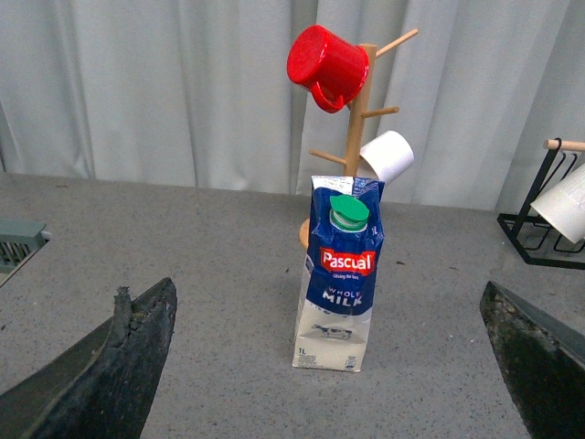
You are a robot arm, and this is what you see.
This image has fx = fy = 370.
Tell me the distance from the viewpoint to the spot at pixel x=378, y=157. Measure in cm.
I'd estimate 50.7 centimeters.

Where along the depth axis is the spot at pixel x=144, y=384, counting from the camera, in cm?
The depth is 8.2 centimeters.

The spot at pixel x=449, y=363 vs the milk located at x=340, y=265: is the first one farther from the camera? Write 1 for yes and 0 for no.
1

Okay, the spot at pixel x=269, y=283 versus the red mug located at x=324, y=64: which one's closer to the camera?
Closer: the red mug located at x=324, y=64

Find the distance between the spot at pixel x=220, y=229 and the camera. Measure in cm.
It's about 60.2 centimeters away.

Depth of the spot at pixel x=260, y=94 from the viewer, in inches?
About 24.2 inches.

